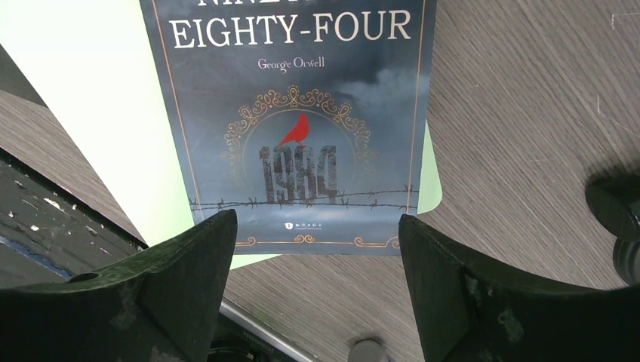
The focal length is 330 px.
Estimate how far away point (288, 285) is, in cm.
26.5
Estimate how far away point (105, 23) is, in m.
0.178
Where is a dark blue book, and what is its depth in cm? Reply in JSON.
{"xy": [294, 77], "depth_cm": 17.4}
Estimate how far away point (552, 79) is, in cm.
19.8
